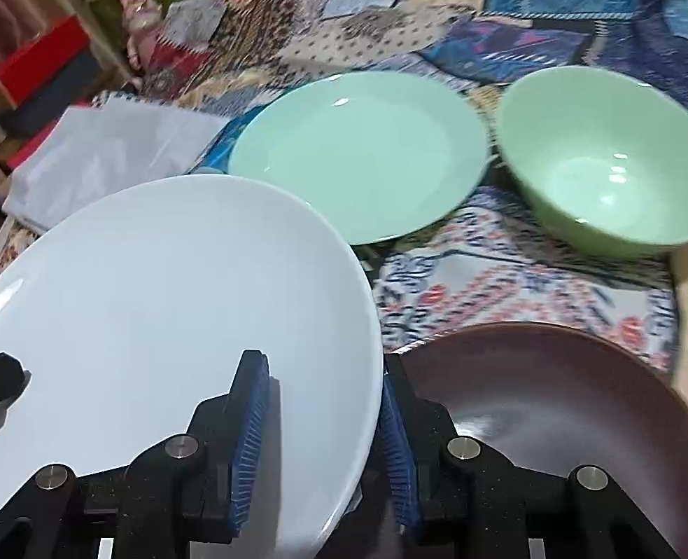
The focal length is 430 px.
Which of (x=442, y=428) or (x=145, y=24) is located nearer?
(x=442, y=428)

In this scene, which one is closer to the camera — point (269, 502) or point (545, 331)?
point (269, 502)

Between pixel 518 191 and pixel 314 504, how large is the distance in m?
0.214

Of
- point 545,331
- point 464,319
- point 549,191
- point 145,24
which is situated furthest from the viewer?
point 145,24

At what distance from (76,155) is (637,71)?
801mm

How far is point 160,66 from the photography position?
31.65 inches

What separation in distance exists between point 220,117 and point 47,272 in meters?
0.465

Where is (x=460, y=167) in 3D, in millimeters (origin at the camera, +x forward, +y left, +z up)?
(267, -76, 72)

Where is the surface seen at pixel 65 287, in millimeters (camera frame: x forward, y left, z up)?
(171, 128, -5)

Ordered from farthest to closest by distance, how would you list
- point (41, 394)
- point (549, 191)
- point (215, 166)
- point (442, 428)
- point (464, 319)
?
point (215, 166), point (549, 191), point (464, 319), point (41, 394), point (442, 428)

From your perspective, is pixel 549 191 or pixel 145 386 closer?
pixel 145 386

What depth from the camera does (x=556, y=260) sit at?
210 mm

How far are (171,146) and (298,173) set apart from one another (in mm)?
359

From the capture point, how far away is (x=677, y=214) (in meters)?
0.194

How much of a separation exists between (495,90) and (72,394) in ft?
1.099

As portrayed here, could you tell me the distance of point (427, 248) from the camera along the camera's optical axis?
246mm

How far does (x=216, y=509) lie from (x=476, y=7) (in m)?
0.699

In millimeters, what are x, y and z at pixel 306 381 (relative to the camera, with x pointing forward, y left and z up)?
(123, 11, -30)

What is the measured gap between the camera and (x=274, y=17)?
0.817 meters

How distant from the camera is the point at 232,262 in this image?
0.159 metres

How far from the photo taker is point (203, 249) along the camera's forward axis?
166 millimetres

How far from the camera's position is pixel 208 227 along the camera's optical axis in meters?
0.169

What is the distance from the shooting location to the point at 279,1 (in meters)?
0.813
